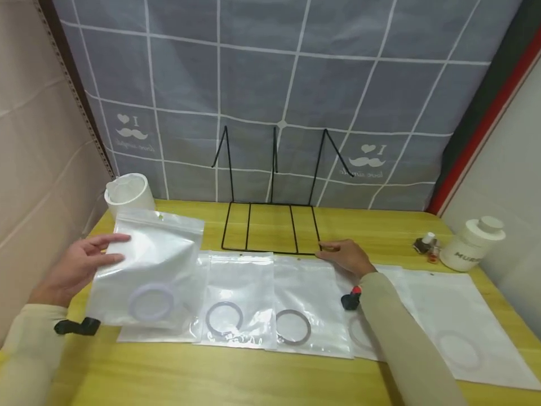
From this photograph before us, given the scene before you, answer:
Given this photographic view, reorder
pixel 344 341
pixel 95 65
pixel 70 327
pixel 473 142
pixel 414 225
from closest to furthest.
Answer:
pixel 70 327, pixel 344 341, pixel 95 65, pixel 473 142, pixel 414 225

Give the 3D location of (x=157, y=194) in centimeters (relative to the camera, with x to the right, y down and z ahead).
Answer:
(-36.2, -3.1, 80.8)

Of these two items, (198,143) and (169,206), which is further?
(169,206)

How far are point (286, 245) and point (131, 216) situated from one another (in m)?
0.391

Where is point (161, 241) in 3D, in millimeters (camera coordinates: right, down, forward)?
(-189, 75, 437)

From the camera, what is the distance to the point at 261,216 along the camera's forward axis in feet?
2.560

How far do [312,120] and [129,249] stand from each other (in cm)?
48.5

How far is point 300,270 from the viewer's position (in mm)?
624

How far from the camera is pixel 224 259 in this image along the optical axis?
632 millimetres

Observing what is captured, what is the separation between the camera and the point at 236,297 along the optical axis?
1.823ft

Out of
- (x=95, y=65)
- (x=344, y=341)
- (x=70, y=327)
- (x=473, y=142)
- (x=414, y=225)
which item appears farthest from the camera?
(x=414, y=225)

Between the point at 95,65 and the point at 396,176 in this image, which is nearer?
the point at 95,65

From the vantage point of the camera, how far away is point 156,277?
0.439 metres

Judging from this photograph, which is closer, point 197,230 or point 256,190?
point 197,230

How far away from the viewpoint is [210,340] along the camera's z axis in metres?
0.483

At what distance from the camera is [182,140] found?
0.674 m

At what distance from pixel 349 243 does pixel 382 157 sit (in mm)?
259

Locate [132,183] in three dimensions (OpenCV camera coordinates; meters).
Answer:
(-0.374, -0.060, 0.674)

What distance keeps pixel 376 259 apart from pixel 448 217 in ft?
0.902

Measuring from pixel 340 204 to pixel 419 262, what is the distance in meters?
0.255

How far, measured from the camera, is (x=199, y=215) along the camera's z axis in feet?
2.463

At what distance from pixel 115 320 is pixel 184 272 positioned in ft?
0.488

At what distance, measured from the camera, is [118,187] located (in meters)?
0.651
